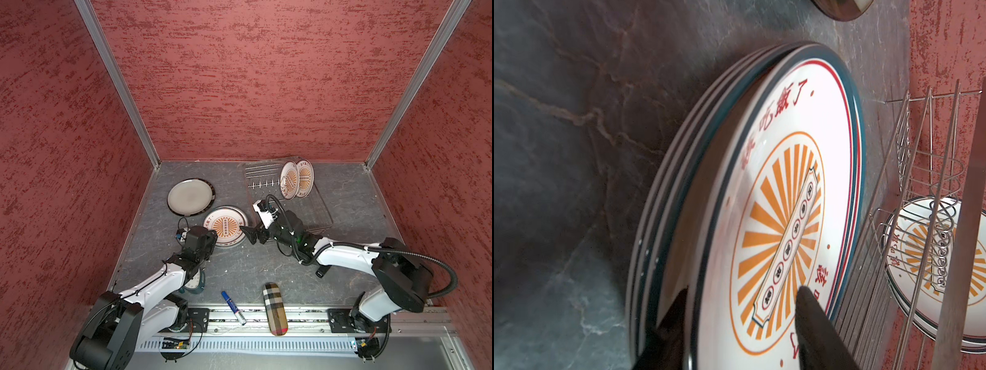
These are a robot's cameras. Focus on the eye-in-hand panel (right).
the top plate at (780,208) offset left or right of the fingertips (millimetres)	20 to the right
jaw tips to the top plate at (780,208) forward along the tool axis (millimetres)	56
